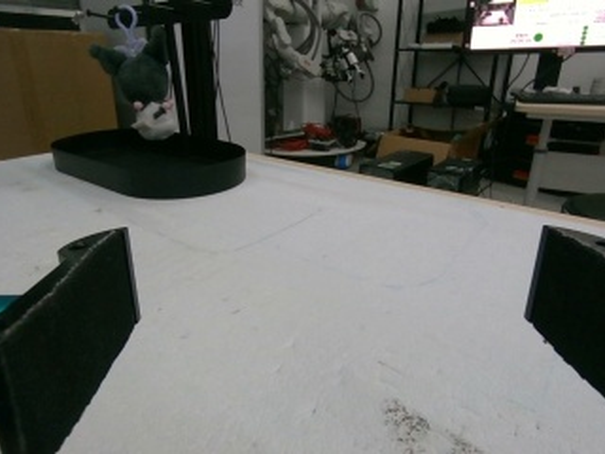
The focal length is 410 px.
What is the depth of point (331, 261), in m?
0.288
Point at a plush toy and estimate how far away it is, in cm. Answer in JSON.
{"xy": [138, 69], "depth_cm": 50.5}
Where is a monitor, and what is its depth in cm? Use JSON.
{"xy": [513, 25], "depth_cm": 143.1}
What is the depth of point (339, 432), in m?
0.158
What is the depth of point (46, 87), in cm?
173.0
